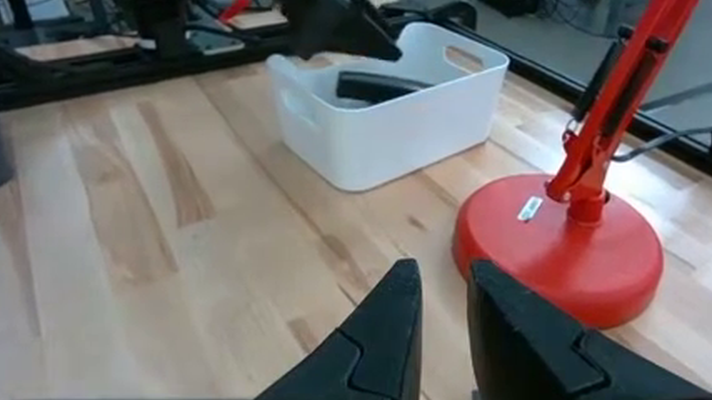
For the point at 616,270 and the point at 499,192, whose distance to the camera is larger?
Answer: point at 499,192
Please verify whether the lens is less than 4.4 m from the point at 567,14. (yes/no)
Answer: Yes
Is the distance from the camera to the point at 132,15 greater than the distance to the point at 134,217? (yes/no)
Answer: Yes
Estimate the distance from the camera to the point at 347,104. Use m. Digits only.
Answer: 0.547
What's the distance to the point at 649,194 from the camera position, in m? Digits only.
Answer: 0.455
